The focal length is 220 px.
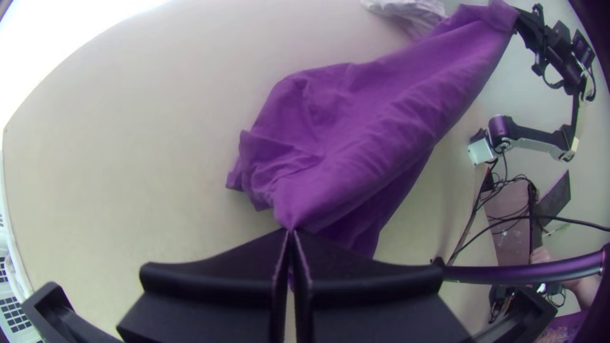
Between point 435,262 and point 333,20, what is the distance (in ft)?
1.71

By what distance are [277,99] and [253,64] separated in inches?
3.49

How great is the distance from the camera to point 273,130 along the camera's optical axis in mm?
254

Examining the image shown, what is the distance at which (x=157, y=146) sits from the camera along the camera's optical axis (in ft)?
0.77

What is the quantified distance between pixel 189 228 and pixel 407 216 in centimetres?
30.7

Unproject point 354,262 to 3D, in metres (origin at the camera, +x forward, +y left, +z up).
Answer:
(0.055, -0.018, -0.024)

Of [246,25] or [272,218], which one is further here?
[246,25]

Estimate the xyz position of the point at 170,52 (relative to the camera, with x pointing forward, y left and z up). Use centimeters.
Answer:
(26.7, 18.7, 19.4)

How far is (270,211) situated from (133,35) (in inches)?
15.37

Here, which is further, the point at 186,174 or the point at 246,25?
the point at 246,25

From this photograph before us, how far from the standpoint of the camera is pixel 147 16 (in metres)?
0.27

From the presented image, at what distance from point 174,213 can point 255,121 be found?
15.2 centimetres

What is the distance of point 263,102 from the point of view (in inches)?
11.19

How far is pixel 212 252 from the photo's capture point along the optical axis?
22.3 cm

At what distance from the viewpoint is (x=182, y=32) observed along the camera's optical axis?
28.1 centimetres

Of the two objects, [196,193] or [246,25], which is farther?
[246,25]

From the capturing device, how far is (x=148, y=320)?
0.03 metres

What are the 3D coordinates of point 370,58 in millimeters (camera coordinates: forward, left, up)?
(375, -164, 238)

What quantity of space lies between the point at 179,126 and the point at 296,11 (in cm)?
33.8

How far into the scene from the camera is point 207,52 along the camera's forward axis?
28.3cm

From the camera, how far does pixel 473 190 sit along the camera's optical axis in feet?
1.24
